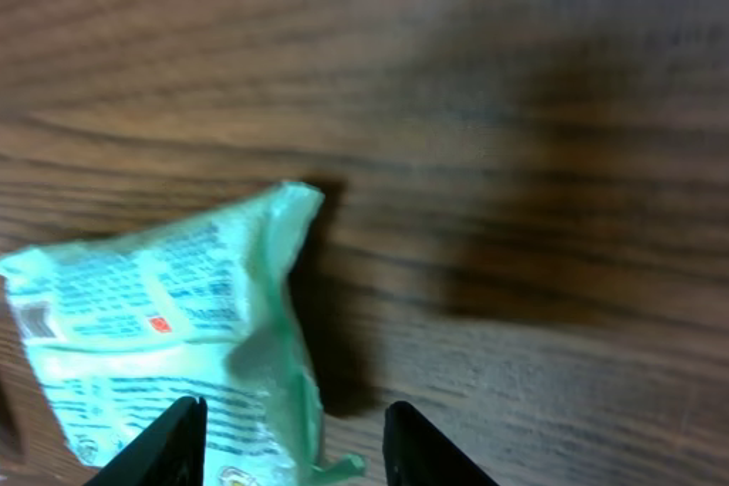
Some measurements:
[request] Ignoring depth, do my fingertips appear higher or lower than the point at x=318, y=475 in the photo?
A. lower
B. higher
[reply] B
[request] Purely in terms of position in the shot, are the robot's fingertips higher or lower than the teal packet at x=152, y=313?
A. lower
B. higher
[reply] A
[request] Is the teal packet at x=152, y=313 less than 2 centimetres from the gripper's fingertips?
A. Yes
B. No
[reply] B
